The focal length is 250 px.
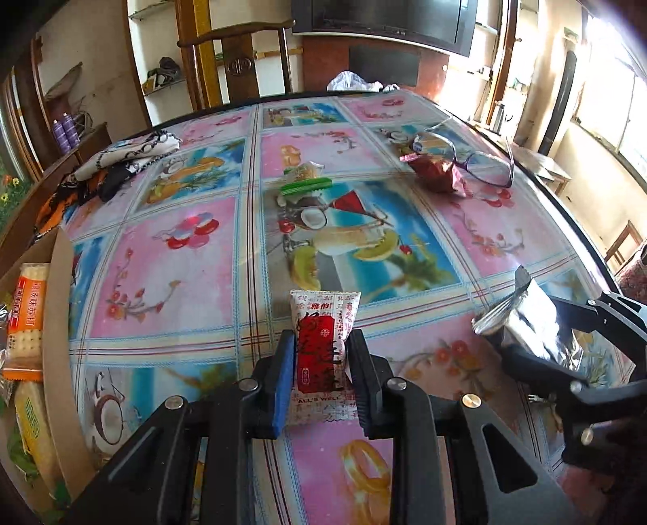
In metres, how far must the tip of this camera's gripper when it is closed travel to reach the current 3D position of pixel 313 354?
0.023

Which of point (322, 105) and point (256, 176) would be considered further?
point (322, 105)

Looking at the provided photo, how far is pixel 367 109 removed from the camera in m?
0.362

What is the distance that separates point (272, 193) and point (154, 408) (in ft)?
0.616

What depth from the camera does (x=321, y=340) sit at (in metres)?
0.110

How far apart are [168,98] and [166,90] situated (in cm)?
5.8

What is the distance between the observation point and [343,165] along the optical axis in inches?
9.33

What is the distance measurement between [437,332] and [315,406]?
8.2cm

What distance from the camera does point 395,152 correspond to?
0.855 feet

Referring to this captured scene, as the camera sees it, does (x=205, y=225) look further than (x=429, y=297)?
Yes

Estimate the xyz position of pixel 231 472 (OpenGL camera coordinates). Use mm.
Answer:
(-21, -46, -41)

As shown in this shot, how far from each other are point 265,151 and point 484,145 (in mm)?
301

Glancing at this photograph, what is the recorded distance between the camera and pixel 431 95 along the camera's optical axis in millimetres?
1365

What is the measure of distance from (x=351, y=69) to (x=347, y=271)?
157.0 centimetres

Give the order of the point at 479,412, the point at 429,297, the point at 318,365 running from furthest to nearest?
the point at 429,297
the point at 318,365
the point at 479,412

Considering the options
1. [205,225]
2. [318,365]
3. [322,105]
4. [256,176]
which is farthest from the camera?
[322,105]

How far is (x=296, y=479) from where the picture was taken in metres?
0.086

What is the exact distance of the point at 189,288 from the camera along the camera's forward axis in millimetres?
150

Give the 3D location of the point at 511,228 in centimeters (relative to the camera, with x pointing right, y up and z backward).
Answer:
(18.1, 4.2, -18.5)

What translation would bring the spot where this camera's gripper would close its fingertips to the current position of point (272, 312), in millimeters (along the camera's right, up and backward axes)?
(-28, 11, -10)

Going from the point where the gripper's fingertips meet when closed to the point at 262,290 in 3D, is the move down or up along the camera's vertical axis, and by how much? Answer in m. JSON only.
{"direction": "up", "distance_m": 0.024}

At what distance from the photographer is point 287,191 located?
0.188 m

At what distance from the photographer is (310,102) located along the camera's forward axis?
39.1 cm

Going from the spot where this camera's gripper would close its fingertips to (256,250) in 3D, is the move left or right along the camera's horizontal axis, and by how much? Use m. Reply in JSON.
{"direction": "left", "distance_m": 0.045}

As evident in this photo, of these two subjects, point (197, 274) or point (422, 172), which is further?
point (422, 172)

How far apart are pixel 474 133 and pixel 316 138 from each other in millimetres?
256

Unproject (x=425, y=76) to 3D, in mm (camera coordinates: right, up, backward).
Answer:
(728, 1382, -1232)
